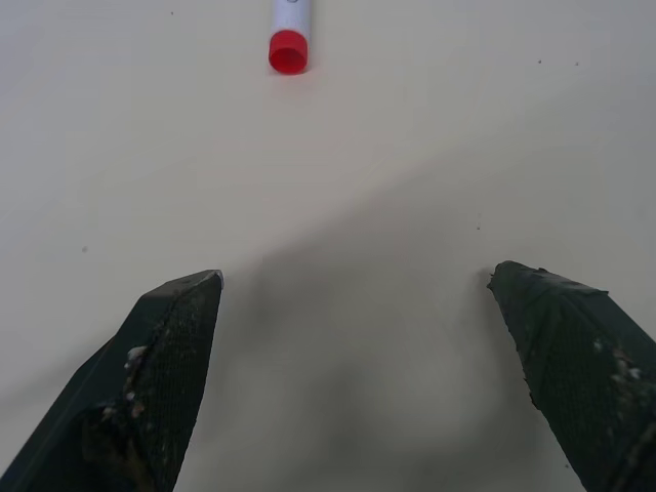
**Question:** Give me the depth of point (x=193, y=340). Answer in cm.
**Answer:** 8 cm or so.

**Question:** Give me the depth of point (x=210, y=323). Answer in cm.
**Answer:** 9 cm or so.

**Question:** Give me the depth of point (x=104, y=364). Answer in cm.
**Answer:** 6 cm or so.

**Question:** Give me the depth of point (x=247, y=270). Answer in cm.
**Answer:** 11 cm or so.

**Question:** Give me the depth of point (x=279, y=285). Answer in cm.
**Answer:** 11 cm or so.

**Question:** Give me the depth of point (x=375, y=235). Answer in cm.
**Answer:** 12 cm or so.

